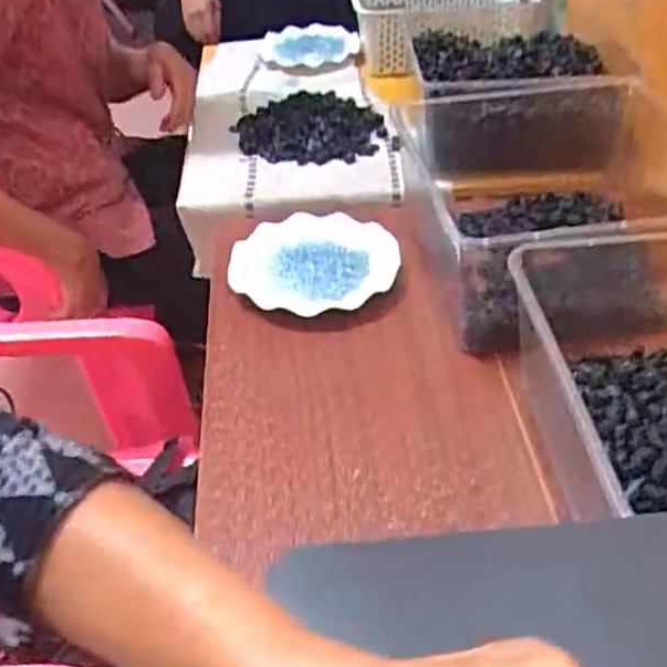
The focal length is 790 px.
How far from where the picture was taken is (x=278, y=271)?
894 millimetres

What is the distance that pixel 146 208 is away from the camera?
1174 mm

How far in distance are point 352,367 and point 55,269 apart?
499 millimetres

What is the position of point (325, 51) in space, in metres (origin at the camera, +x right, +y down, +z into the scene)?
(-0.015, -0.523, 1.484)

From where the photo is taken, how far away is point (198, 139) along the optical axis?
1.29 metres

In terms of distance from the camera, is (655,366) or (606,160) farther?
(606,160)

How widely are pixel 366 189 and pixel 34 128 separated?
48.4cm

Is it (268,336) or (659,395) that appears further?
(268,336)

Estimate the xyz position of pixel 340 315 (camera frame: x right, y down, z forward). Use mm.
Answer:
(7, -18, 813)

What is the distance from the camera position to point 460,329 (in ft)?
2.58

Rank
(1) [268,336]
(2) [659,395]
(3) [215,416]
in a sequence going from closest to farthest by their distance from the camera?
(2) [659,395] → (3) [215,416] → (1) [268,336]

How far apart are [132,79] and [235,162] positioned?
25.4cm

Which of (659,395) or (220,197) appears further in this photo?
(220,197)

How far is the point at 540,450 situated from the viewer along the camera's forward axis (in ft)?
2.20

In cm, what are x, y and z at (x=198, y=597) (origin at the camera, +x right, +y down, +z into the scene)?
(-4.5, 8.8, 25.9)

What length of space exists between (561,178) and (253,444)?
659mm

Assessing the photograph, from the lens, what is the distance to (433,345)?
77.7 centimetres

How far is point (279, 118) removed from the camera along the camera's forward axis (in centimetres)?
120.1

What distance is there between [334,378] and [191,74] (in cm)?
71.6

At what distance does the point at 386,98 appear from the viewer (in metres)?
1.25

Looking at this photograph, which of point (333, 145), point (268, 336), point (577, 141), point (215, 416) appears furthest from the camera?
point (333, 145)

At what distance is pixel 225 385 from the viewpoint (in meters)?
0.77

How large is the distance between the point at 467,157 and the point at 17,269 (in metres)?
0.62
